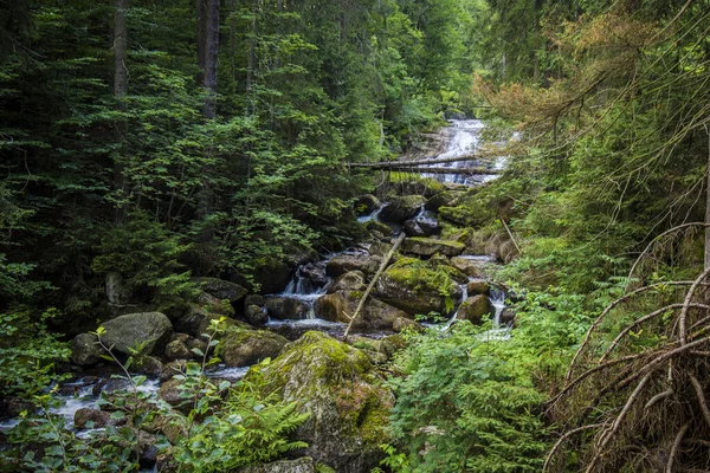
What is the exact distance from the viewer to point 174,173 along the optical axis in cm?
1165

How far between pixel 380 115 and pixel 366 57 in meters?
8.13

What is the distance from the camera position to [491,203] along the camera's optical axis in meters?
13.6

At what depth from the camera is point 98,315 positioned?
29.3ft

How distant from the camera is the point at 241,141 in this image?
10.7m

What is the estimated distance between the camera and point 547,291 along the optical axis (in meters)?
6.00

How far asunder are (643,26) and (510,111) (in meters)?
1.70

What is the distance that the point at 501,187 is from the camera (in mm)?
10969

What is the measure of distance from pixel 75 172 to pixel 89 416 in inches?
234

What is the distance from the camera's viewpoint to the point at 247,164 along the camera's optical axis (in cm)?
1224

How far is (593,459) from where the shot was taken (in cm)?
214

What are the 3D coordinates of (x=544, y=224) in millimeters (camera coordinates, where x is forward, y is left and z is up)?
(8250, -3889, 254)

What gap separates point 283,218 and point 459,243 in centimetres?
654

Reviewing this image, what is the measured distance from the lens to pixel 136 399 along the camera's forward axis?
2.96 m

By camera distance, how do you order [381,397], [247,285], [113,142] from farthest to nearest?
1. [247,285]
2. [113,142]
3. [381,397]

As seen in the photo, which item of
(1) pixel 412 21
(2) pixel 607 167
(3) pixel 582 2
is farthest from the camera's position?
(1) pixel 412 21

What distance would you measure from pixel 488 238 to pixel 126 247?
10984 mm

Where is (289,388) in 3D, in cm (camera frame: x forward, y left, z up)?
(463, 76, -175)

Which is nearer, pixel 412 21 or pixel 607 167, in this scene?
pixel 607 167

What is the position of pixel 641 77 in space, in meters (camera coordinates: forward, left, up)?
(4.64, -3.31, 1.83)

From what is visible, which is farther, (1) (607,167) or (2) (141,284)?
(2) (141,284)

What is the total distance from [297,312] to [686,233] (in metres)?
9.36

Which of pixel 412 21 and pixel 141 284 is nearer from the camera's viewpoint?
pixel 141 284
